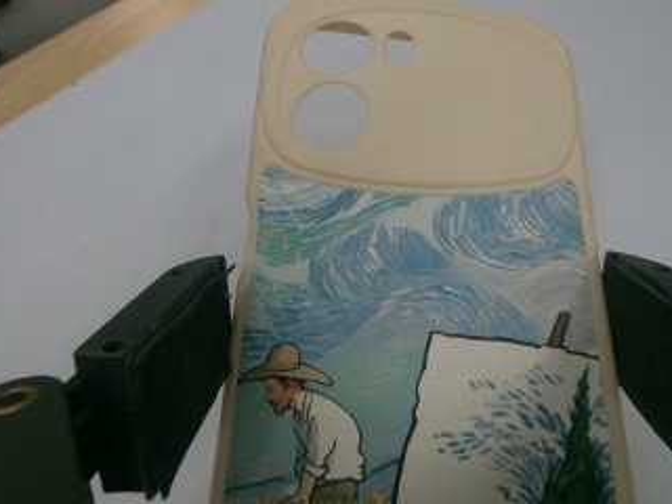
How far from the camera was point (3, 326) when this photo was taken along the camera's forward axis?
0.169 m

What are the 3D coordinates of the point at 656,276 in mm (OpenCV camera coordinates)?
(55, 4, 74)

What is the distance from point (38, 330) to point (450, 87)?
6.25 inches

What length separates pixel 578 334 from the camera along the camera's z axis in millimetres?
77

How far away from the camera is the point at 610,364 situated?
0.078 m

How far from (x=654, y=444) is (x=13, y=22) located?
2012 mm

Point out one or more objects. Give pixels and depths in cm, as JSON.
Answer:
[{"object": "phone case", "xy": [425, 274], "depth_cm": 8.1}]

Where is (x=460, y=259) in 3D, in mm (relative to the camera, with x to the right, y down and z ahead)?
(23, 1, 82)

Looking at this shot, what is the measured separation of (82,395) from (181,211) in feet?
0.420

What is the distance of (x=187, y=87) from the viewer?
225mm

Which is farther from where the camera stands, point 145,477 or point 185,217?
point 185,217

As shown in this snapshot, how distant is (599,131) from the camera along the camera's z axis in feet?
0.570

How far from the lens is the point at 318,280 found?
3.33 inches

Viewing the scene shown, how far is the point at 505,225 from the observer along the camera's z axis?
8.3 cm

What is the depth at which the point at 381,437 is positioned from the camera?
0.074 m

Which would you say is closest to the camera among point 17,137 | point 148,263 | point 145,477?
point 145,477

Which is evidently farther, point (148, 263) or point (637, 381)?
point (148, 263)

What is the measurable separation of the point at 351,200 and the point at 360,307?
0.069ft
